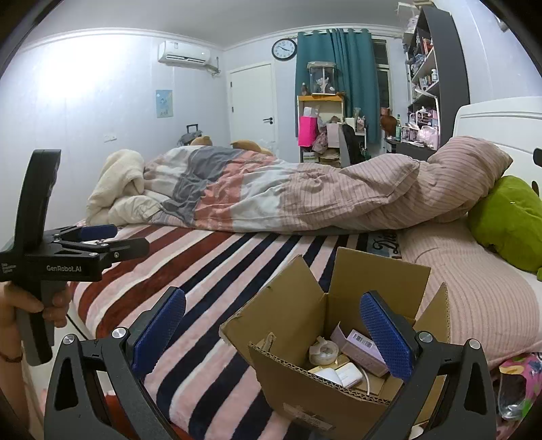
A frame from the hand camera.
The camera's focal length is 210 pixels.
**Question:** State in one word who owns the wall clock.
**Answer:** Unknown

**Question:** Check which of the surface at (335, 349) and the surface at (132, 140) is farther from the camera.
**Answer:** The surface at (132, 140) is farther.

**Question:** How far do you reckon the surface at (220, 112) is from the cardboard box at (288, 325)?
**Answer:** Roughly 359.9 cm in a straight line.

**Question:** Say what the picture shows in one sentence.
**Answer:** The picture shows a bedroom where a gripper's two jaws are at an open cardboard box on a bed with striped bedding.

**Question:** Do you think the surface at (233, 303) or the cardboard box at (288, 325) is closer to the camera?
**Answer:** The cardboard box at (288, 325) is closest.

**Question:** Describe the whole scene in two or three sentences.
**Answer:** An open cardboard box holding a few small items sits on a bed with striped bedding, between the dark jaws of a gripper. A hand holds a black device at the left edge, and a bunched-up blanket and a green pillow lie farther back on the bed. Behind the bed are a white door, a wall clock, teal curtains, a dark shelf unit and a wall-mounted air conditioner.

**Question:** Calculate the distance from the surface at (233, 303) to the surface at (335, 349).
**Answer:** Close to 22.3 cm.

